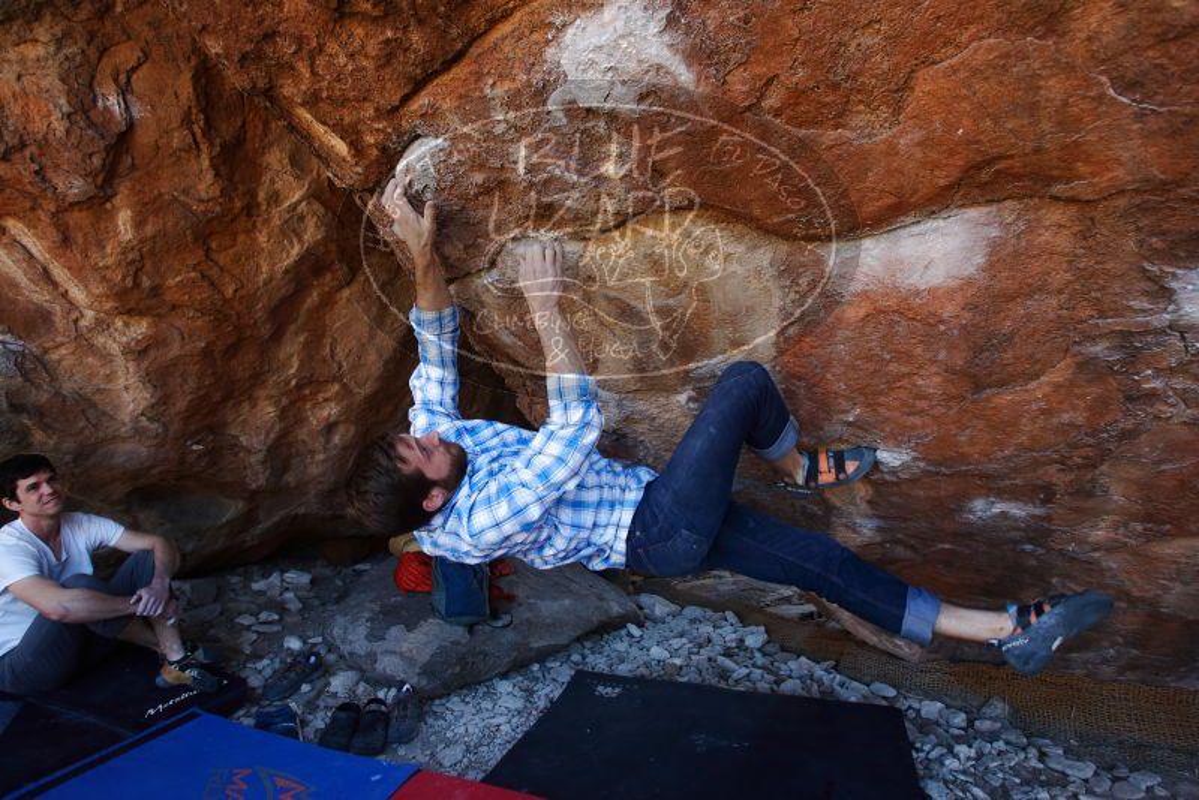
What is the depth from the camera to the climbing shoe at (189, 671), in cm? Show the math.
Edge pixels: (156, 675), (222, 682)
Actual size across the line of sight ≈ 23.7 cm
Size in pixels = √((222 - 156)² + (682 - 675)²) = 66 px
Focal length ≈ 830 px
Distance from the camera = focal length · actual size / size in pixels = 830 · 23.7 / 66 = 298.0 cm
